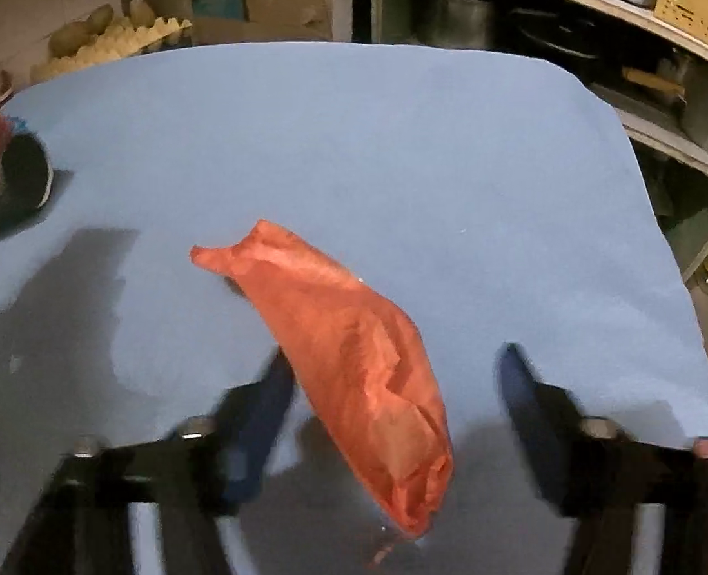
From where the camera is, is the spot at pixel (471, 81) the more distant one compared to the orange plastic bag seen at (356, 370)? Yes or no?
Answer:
yes
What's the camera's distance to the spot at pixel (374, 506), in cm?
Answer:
It's about 12.0 cm away.
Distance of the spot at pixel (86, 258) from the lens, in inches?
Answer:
Estimated at 7.3 in.
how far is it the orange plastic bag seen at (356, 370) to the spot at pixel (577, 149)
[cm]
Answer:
I get 21.6 cm.
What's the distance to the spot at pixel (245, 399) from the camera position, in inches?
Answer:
It's 3.7 in away.
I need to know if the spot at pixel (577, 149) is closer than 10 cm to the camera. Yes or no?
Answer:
no
